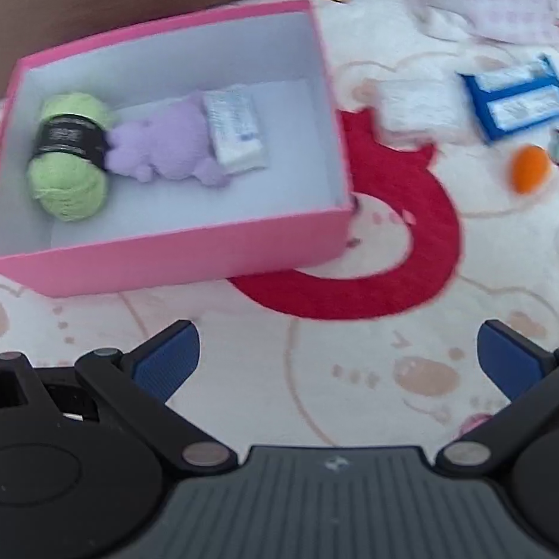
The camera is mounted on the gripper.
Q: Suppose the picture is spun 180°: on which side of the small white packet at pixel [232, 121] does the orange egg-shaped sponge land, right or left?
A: left
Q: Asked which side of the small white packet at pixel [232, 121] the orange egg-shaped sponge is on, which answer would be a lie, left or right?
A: left
